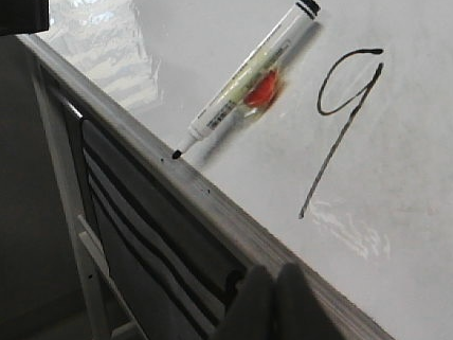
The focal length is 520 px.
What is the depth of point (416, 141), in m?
0.270
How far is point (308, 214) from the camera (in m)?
0.295
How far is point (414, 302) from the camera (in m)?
0.241
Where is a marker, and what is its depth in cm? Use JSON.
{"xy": [294, 24], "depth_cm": 33.3}
